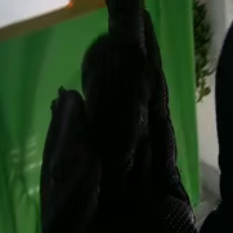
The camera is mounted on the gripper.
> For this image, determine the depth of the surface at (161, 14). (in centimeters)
129 cm
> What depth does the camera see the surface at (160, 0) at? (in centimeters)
129 cm
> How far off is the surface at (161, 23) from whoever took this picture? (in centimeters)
130 cm
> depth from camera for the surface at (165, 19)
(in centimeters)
129 cm
